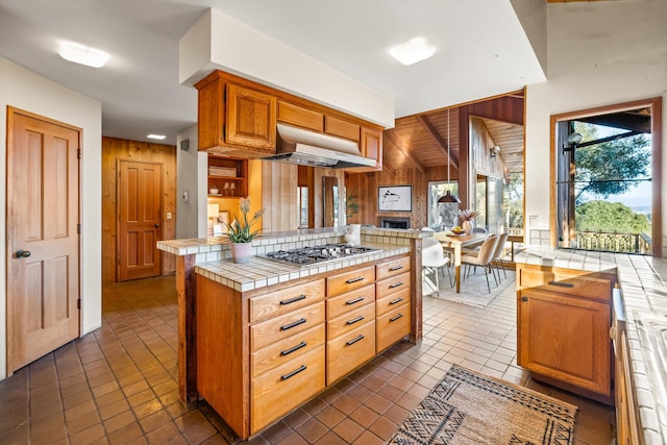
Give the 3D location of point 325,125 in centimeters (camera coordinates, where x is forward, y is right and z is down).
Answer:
(272, -7, -87)

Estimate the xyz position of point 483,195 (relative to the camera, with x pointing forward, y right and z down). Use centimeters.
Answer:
(758, 375, -68)

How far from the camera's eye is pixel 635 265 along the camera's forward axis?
2.02 metres

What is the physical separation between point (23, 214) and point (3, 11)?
145 centimetres

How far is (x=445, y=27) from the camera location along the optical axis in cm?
197

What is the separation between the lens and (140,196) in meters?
5.16

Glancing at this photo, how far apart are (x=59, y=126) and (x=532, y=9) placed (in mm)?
4011

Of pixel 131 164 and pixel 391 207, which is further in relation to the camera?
pixel 391 207

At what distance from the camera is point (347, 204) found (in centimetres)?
1055

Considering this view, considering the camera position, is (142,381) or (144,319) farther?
(144,319)

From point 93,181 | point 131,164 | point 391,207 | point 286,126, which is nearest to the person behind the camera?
point 286,126

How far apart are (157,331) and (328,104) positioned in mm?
2804

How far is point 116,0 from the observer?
1.66 metres

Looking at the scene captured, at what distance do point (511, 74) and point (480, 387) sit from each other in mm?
2543

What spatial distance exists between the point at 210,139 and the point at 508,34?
2151 millimetres

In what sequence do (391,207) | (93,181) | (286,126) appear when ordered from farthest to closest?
(391,207)
(93,181)
(286,126)

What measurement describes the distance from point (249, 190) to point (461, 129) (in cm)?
421

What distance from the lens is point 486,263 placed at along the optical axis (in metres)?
4.42

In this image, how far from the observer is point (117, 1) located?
65.5 inches

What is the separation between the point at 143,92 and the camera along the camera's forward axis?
2994mm

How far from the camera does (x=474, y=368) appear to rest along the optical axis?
2369 mm

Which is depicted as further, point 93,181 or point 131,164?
point 131,164

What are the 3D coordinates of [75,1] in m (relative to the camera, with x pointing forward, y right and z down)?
(1.67, -1.42, -1.22)
